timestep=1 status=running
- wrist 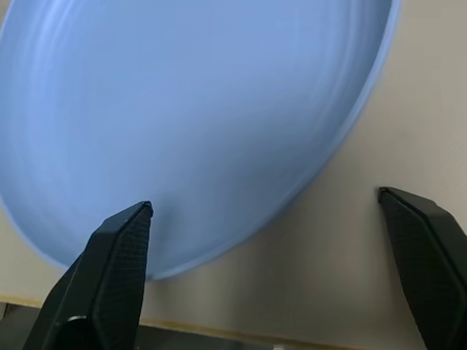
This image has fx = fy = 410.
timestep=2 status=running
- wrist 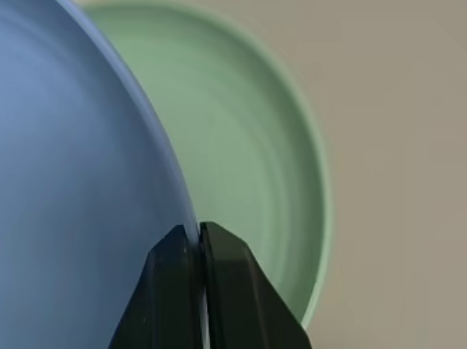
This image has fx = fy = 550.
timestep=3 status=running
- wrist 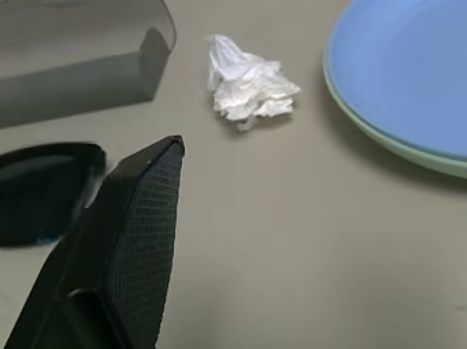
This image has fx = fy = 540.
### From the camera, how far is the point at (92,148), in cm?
Roughly 30.3 centimeters.

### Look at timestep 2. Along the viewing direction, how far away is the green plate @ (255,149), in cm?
Roughly 21.4 centimeters.

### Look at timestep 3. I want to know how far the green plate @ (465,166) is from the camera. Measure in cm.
Roughly 21.1 centimeters.

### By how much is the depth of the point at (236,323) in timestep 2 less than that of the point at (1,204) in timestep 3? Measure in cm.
20.5 centimeters.

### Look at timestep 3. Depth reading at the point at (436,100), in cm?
Roughly 26.1 centimeters.

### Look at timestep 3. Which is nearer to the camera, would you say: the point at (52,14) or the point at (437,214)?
The point at (437,214).

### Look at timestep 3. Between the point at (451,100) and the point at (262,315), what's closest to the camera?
The point at (262,315).

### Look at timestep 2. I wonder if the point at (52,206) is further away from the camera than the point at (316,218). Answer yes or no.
No.

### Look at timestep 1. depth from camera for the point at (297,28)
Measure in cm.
Roughly 16.7 centimeters.

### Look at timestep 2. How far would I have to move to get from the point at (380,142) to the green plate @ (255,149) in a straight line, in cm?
Roughly 4.9 centimeters.

